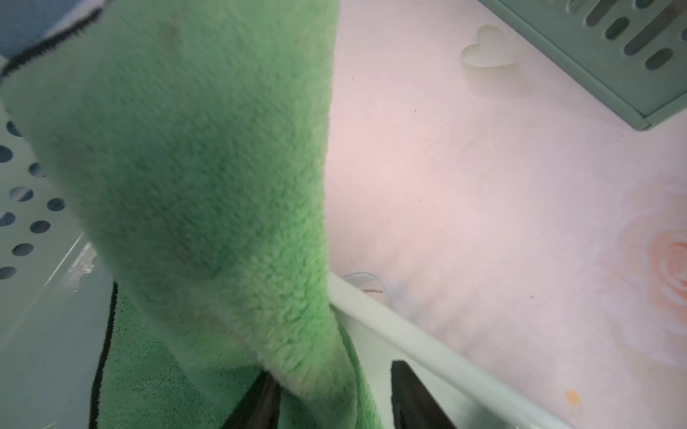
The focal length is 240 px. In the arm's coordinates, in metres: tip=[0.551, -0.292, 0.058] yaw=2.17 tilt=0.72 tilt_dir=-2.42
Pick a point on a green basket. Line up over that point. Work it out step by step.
Green basket: at (616, 43)
Where the gripper would land: (345, 340)
Error right in the image ≈ 0.133 m
Error up in the image ≈ 0.129 m
Image right, in the arm's axes = (cos(yaw), sin(yaw)) = (cos(2.17), sin(2.17)) = (-0.564, 0.826)
Image up, in the arm's axes = (-sin(yaw), cos(yaw)) = (-0.826, -0.564)
Move = error right × image right + error up × image up = 0.133 × (-0.564, 0.826) + 0.129 × (-0.826, -0.564) = (-0.182, 0.037) m
Goal = tip + move = (0.551, -0.292) + (-0.182, 0.037) = (0.369, -0.255) m
Length of the move = √((-0.182)² + 0.037²) = 0.186 m
Lined up to begin with (within 0.02 m)? 0.186 ≥ 0.02, so no
